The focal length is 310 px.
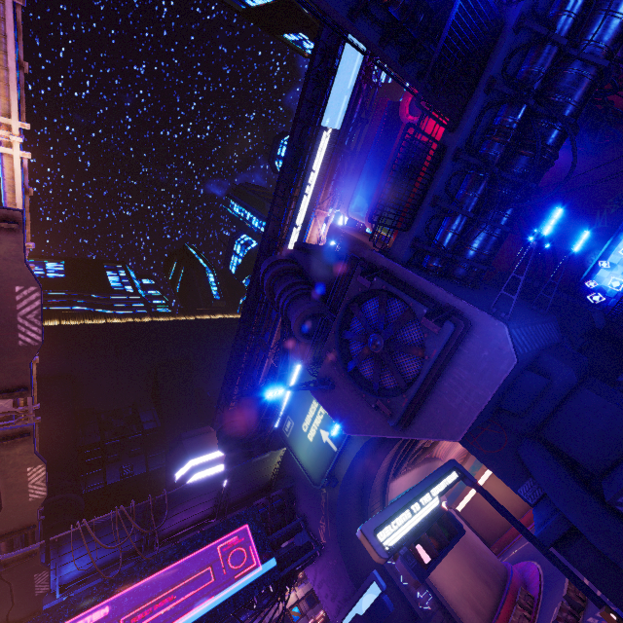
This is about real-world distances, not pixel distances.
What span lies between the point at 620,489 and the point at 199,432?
56.7 meters

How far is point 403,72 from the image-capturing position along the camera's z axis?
15.1m

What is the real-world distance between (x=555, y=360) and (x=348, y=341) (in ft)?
22.3

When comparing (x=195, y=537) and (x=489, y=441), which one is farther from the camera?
(x=195, y=537)

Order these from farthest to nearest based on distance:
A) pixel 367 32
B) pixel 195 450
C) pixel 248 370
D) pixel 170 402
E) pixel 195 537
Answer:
pixel 170 402, pixel 248 370, pixel 195 450, pixel 195 537, pixel 367 32

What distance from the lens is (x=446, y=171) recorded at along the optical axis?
408 inches

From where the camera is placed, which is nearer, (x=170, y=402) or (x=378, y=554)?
(x=378, y=554)

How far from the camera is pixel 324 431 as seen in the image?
20.8m

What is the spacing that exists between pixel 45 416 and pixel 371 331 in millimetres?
77729

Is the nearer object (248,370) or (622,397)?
(622,397)

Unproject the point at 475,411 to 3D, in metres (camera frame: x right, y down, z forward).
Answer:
(4.90, 2.98, 9.30)

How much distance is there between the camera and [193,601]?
1689 centimetres

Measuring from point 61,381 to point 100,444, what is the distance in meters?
15.8

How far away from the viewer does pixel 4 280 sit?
5496 mm

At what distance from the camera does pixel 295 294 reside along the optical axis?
19.5 metres

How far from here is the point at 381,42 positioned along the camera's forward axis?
13.4m

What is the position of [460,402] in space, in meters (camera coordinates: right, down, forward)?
(4.61, 2.81, 9.62)

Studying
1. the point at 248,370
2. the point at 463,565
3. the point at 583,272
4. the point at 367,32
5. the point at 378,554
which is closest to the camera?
the point at 378,554

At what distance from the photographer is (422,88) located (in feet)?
27.5

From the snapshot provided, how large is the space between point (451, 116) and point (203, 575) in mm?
25131

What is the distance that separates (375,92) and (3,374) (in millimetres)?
44976

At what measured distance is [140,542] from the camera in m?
17.2

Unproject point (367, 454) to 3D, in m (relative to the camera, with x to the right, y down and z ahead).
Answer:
(3.76, 9.59, 20.94)
